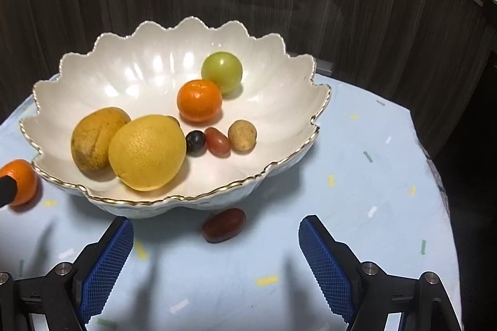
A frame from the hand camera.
**For someone opposite the camera, to bring the green fruit @ [222, 67] closer to the lemon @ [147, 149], should I say move it to your left or right?**
right

**If objects were handed over in order from the top of the image to the bottom, which of the small dark round fruit @ [195, 138] or the green fruit @ [222, 67] would be handed over first?**
the green fruit

**Right or left: which direction should I push the lemon to close its gap with the photo's centre line?**
right

**Which would a lidar pulse from the camera bounce back from sooner: the green fruit @ [222, 67] or the lemon?**
the lemon

